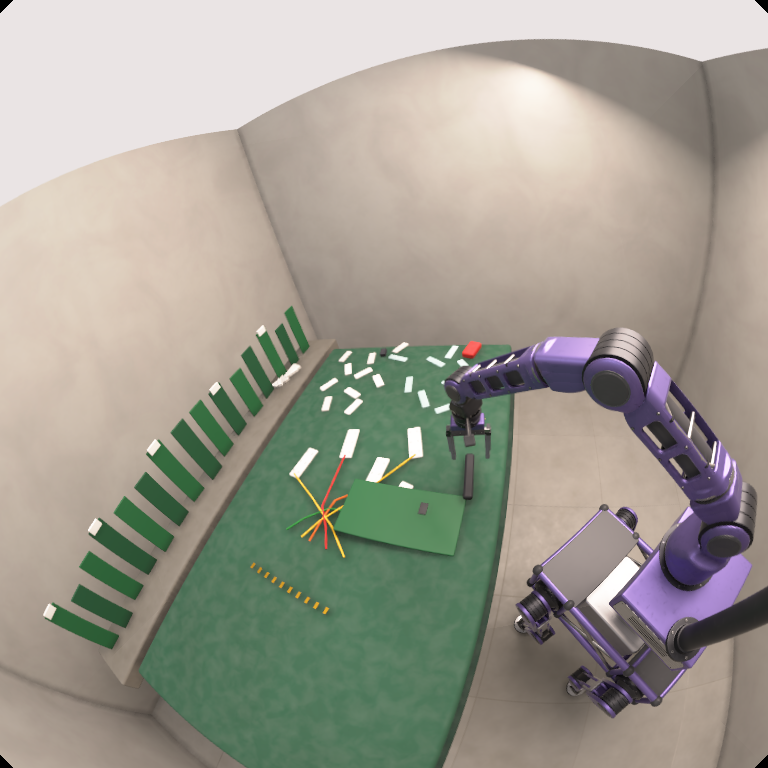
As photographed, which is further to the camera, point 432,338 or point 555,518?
point 432,338

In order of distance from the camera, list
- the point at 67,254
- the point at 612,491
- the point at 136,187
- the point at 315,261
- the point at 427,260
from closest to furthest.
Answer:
the point at 67,254, the point at 136,187, the point at 612,491, the point at 427,260, the point at 315,261

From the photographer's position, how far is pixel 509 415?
3.401ft

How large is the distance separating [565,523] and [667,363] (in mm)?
1400

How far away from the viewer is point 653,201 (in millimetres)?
1096

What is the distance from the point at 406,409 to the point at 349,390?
0.937ft

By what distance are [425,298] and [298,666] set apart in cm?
198.4

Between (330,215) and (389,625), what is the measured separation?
2056 mm

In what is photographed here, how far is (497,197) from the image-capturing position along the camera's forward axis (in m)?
1.452

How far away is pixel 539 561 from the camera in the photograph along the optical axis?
4.103ft

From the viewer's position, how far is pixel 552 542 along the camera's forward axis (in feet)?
4.266

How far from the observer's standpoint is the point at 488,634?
105.6 cm

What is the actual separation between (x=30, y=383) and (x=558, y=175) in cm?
256.0

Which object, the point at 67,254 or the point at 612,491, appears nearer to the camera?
the point at 67,254

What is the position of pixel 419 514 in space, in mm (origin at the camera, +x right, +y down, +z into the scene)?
(96, 353, 818)

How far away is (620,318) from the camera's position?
1615 millimetres

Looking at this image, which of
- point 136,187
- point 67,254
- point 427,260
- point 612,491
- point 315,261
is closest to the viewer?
point 67,254

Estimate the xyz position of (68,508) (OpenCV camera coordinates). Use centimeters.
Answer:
(-131.1, 51.8, 80.1)

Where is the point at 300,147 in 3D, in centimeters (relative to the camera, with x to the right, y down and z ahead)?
(-50.6, -143.4, 153.9)

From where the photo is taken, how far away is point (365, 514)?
0.848m

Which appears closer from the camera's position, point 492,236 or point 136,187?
point 136,187

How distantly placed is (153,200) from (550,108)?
6.642ft

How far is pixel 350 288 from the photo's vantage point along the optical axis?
84.45 inches
